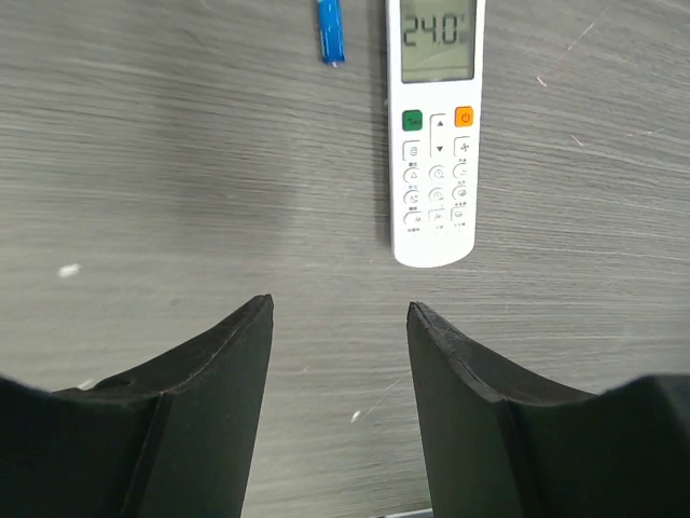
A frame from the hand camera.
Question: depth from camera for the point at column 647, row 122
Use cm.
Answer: about 27.1 centimetres

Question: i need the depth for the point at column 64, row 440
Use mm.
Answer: about 46 millimetres

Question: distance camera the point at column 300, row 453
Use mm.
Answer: about 271 millimetres

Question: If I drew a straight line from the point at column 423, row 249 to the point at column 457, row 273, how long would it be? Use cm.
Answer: about 5.0 centimetres

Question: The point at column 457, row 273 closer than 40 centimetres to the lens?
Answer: yes

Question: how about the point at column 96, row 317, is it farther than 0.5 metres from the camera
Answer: no

